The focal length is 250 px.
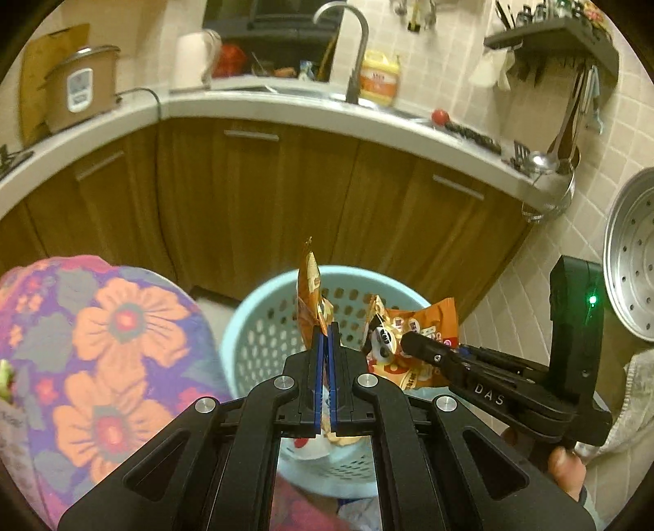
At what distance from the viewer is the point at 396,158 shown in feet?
1.637

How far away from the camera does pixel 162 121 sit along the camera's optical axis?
1.535 ft

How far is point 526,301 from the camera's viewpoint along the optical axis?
0.495 metres

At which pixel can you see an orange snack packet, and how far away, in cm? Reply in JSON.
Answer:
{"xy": [312, 294], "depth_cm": 12.1}

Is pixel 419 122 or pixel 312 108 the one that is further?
pixel 419 122

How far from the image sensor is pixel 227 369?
0.201 metres

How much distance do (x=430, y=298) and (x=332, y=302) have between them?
1.686 ft

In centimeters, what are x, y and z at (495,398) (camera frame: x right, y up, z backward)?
(8.8, -6.7, -9.7)

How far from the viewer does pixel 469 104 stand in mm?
660

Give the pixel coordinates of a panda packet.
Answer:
(413, 327)

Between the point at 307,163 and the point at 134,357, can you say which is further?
the point at 307,163

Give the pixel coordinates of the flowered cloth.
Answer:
[106, 343]

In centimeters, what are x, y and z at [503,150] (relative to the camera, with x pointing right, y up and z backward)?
(65.5, 44.6, -68.4)

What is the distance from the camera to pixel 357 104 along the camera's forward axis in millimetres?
755

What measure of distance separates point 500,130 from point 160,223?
1.230m

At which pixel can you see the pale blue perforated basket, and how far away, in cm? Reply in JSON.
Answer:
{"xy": [262, 323], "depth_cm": 28.7}

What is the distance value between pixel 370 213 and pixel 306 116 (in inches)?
11.01

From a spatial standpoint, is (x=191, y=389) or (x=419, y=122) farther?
(x=419, y=122)

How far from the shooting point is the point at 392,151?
49.0 centimetres

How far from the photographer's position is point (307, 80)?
2.821 feet

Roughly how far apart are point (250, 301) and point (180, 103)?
582 mm
